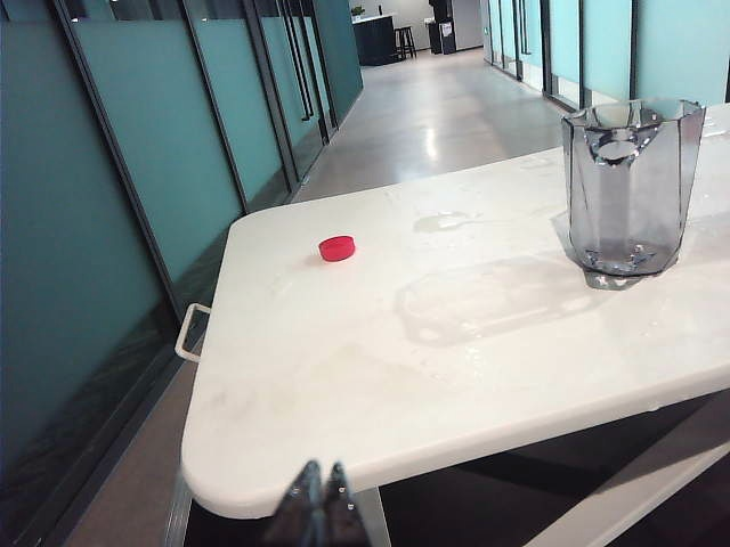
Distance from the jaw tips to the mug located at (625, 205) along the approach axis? ~233 mm
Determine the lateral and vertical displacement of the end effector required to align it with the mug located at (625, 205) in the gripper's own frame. Right: 159 mm and down: 37 mm
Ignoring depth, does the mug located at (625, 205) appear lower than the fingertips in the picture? No
